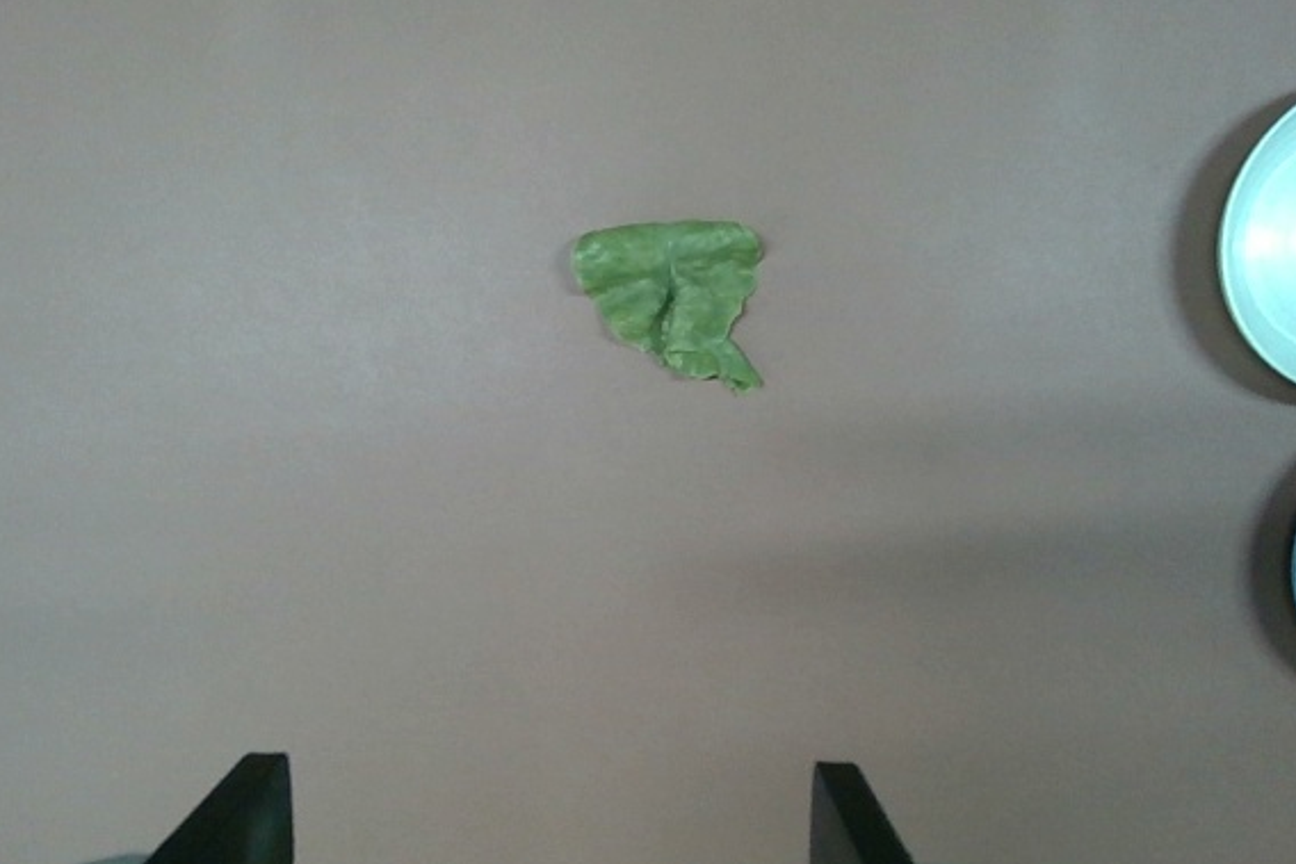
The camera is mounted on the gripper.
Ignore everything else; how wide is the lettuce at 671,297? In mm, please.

98 millimetres

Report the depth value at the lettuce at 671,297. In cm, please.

56.7 centimetres

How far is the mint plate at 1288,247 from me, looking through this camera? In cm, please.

54.5 centimetres

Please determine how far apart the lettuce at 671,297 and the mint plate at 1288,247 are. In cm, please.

38.4 centimetres

